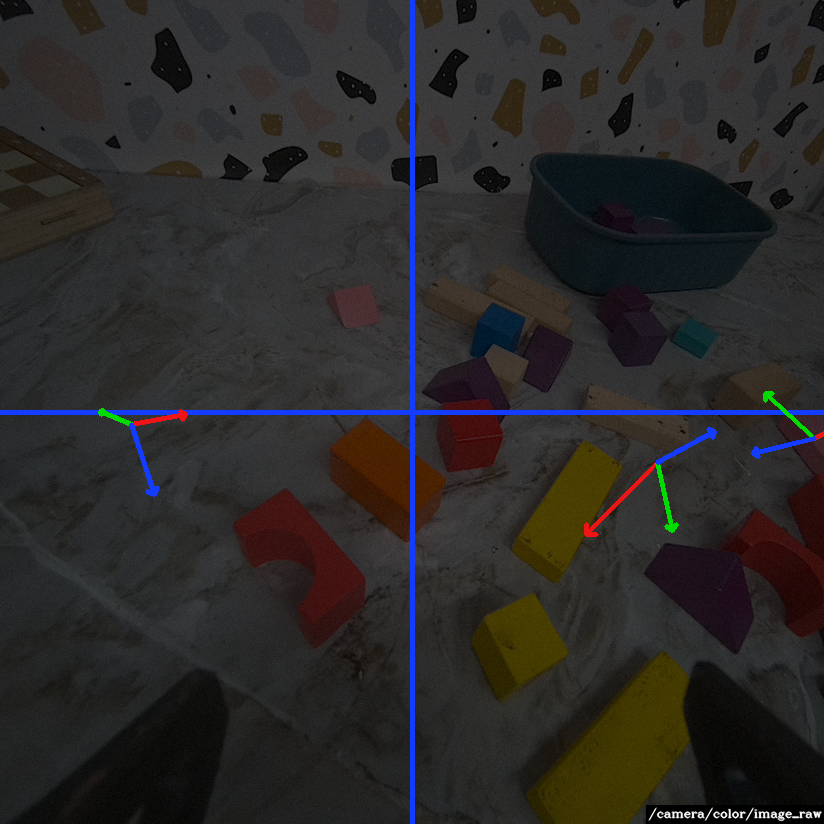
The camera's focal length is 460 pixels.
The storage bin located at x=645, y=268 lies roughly 42 cm from the fingertips.
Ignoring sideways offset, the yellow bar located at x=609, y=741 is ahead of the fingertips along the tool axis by 5 cm.
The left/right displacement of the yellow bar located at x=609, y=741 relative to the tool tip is 6 cm to the right.
